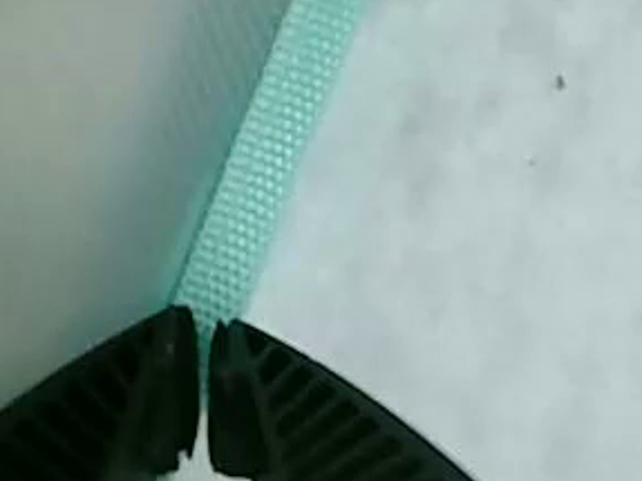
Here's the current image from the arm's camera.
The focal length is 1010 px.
Query: How far away from the viewer does the spot at pixel [439, 124] sit? Use a full sentence.
Result: From the lens, the spot at pixel [439, 124] is about 6.7 inches away.
Query: From the camera's point of view, is the spot at pixel [233, 106] or the spot at pixel [602, 81] farther away? Use a full sentence.
Result: Of the two, the spot at pixel [602, 81] and the spot at pixel [233, 106], the farther is the spot at pixel [602, 81].
Query: Taking 14 inches as the threshold, is the spot at pixel [332, 142] beyond it from the camera? Write 1 for yes and 0 for no.
Result: 0
Query: Tell me the distance from the camera to the spot at pixel [535, 479]. Use a full sentence.
Result: By my estimate, the spot at pixel [535, 479] is 6.6 inches from the camera.
Query: What distance is the spot at pixel [316, 65] from the camera at? Use a full sentence.
Result: In camera coordinates, the spot at pixel [316, 65] has a depth of 5.6 inches.
